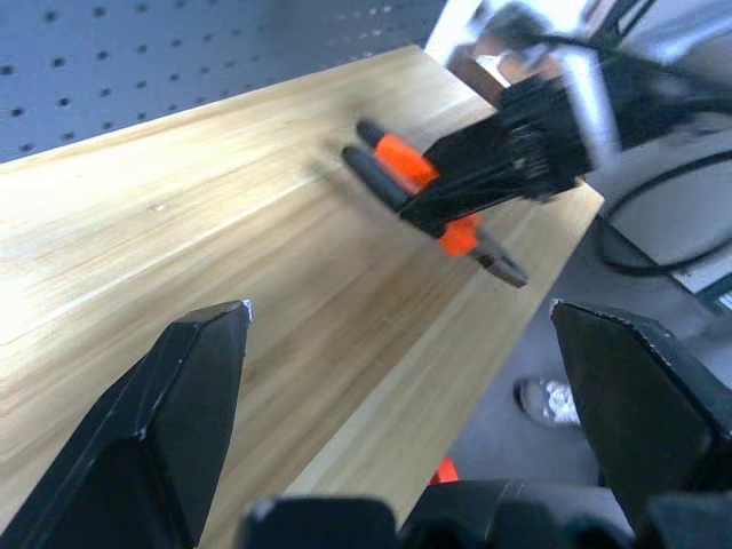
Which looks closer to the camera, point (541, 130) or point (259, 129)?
point (541, 130)

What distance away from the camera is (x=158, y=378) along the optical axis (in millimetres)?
67

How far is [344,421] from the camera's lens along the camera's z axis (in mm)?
244

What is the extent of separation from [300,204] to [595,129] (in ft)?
0.641

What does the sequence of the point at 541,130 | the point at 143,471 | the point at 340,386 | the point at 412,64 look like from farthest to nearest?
the point at 412,64 > the point at 340,386 > the point at 541,130 > the point at 143,471

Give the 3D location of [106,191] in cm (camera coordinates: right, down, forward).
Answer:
(-16.1, -5.3, 27.7)

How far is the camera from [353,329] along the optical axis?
0.917ft

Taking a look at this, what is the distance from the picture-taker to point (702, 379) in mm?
67

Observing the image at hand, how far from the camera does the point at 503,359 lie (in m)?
0.301

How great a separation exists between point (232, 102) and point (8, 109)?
0.157 metres

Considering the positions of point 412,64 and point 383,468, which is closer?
point 383,468

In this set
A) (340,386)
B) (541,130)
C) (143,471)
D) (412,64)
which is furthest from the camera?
(412,64)

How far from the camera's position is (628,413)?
76 mm

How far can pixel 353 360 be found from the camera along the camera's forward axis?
0.267 m

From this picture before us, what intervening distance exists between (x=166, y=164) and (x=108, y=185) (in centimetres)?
4.2

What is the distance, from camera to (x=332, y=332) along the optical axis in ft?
0.898

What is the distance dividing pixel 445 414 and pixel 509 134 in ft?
0.529

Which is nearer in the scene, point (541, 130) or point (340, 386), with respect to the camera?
point (541, 130)

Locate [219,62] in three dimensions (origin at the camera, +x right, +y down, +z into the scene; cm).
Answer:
(-10.6, -15.7, 32.4)

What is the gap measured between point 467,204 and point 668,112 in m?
0.107

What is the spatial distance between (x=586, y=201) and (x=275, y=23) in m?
0.346

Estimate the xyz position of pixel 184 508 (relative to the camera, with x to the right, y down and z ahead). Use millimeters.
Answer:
(-28, 36, 68)

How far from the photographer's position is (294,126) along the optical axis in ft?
1.222
